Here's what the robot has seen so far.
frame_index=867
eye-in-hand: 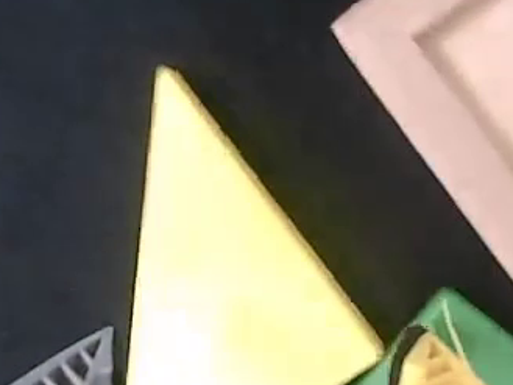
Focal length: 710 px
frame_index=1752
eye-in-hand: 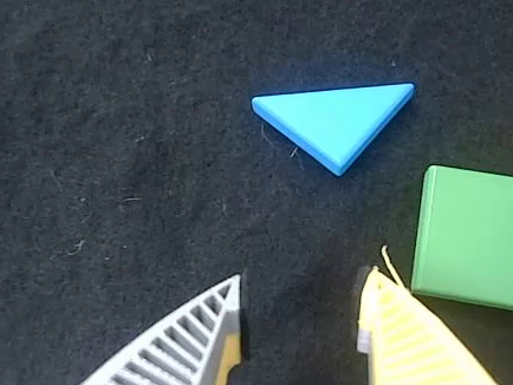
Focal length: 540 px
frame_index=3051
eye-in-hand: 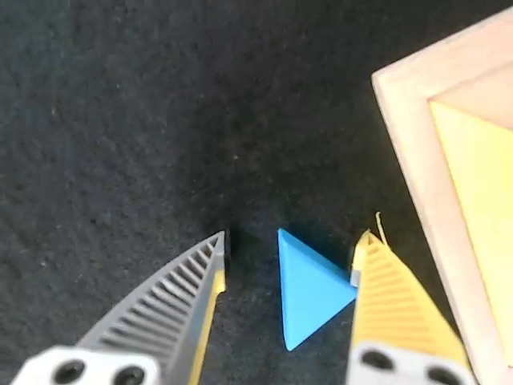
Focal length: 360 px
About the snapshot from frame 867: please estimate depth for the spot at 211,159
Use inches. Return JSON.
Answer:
{"result_in": 5.2}
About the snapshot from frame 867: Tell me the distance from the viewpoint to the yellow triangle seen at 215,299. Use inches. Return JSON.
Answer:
{"result_in": 5.2}
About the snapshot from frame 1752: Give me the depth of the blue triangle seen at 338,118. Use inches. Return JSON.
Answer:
{"result_in": 6.2}
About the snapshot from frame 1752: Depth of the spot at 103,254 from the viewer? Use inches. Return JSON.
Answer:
{"result_in": 6.3}
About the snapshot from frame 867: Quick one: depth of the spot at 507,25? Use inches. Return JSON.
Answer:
{"result_in": 5.1}
